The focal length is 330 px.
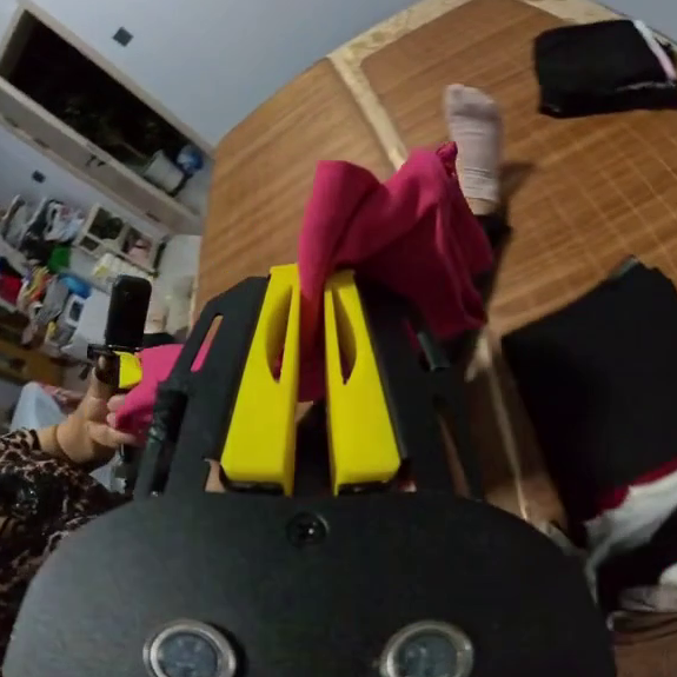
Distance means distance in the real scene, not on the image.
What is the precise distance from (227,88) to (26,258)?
263.1 cm

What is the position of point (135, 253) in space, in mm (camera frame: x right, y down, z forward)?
(-2108, -822, 2928)

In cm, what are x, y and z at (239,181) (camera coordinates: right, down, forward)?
(-43.5, -68.4, 129.4)

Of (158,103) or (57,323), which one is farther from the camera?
(57,323)

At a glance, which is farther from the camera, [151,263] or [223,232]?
[151,263]

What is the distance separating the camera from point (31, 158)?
1.913 metres

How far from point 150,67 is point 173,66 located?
7.47 inches

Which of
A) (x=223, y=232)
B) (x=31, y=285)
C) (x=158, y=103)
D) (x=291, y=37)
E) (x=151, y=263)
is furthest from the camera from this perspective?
(x=151, y=263)

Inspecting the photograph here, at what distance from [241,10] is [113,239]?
2.457 m

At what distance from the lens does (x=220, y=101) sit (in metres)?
1.938

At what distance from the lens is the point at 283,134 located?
1226 mm

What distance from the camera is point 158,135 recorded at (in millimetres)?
3365

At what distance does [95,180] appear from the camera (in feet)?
7.781

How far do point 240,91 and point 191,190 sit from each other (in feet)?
6.809

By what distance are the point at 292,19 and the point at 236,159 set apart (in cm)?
112.4

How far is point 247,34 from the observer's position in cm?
148.7

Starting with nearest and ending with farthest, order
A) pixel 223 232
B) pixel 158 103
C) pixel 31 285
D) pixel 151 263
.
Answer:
1. pixel 223 232
2. pixel 158 103
3. pixel 31 285
4. pixel 151 263

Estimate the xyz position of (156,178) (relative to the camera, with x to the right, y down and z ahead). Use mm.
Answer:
(-2239, -1900, 3296)

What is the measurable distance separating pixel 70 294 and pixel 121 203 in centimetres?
107.7

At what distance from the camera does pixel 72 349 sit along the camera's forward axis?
272.1 cm

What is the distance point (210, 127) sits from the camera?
2129 mm

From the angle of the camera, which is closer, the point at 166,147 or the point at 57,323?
the point at 57,323

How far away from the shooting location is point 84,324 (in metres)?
2.599
